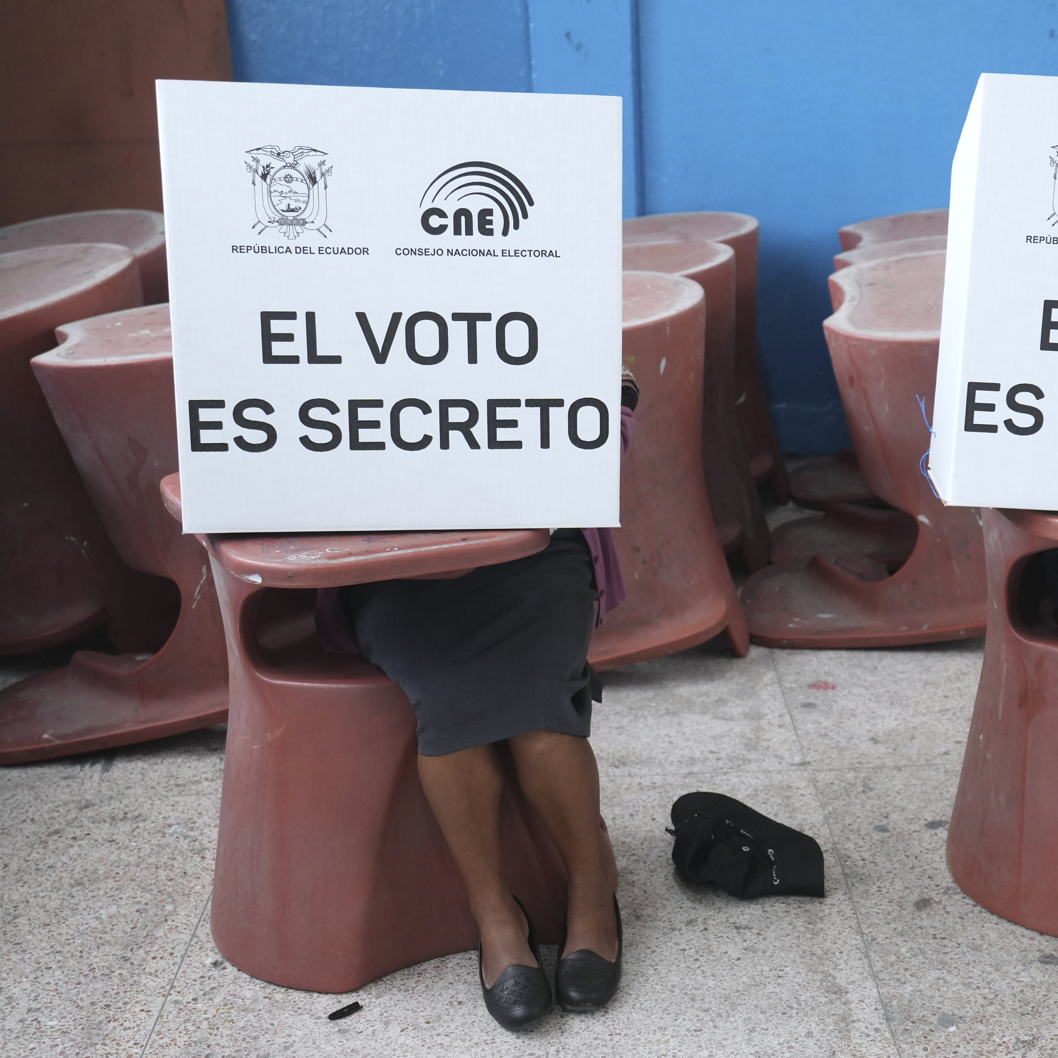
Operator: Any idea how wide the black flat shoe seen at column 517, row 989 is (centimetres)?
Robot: 8.3 cm.
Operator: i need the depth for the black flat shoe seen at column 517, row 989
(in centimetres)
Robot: 230.8 cm.
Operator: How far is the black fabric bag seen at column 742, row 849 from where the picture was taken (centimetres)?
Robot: 258.5 cm.
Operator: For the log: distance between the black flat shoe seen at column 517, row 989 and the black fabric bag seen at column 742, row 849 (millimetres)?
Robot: 397 mm.
